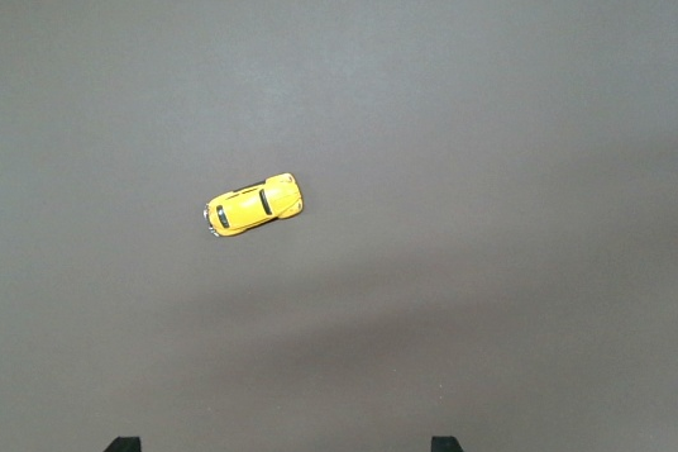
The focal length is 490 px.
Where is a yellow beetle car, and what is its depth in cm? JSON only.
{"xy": [240, 209], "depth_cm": 53.3}
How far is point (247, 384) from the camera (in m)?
0.61
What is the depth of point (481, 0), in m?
0.53
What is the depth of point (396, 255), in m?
0.58
